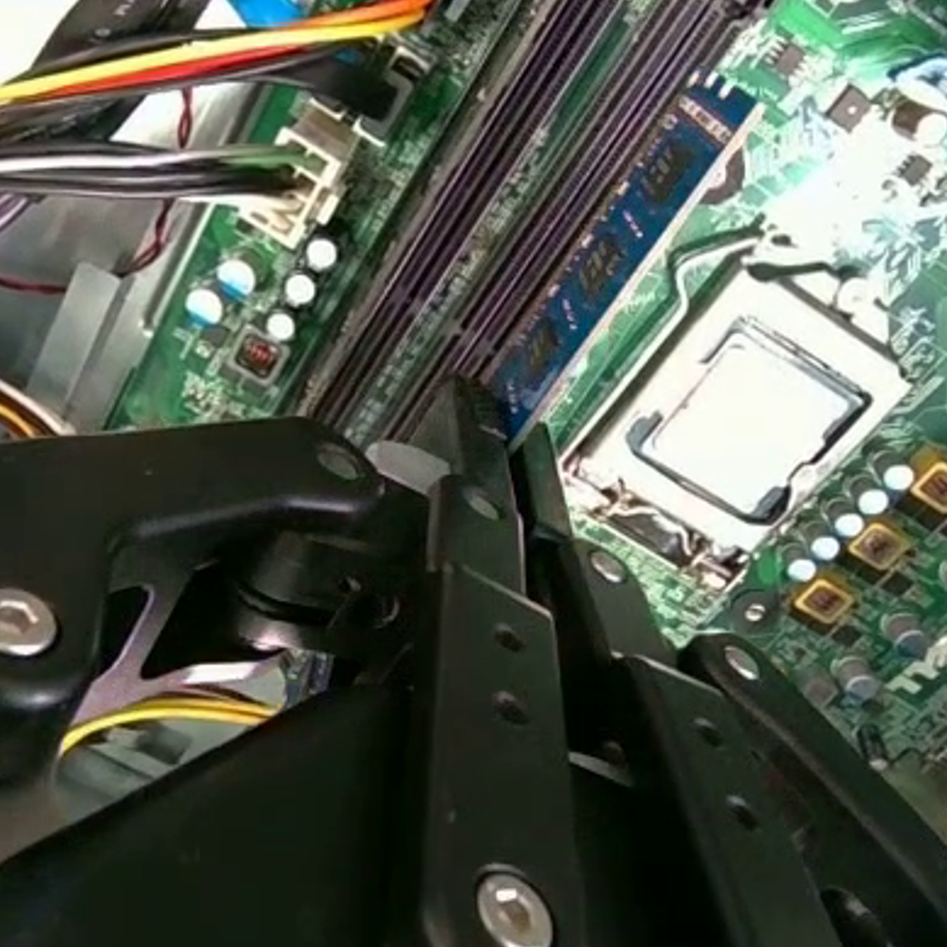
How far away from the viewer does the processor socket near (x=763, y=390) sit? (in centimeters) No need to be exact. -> 20cm
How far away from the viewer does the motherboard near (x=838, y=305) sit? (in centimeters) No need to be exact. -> 19cm
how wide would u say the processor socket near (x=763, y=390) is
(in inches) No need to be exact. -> 2in
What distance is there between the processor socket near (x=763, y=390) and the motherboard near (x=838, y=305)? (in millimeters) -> 22mm
